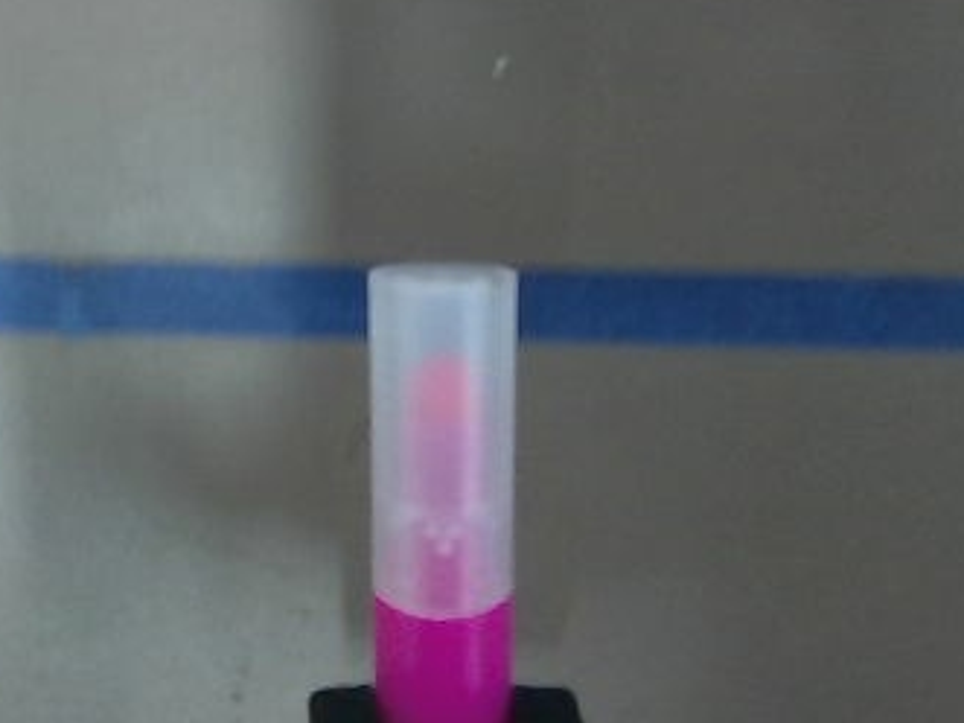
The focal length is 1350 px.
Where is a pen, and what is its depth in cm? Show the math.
Position in the image: (441, 319)
Edge pixels: (377, 623), (511, 623)
Size in pixels = 511 - 377 = 134 px
Real size ≈ 1.5 cm
Depth = focal length * real size / size in pixels = 1350 * 1.5 / 134 = 15.1 cm
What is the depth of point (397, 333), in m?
0.146
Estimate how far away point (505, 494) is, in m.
0.148
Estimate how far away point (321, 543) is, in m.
0.190
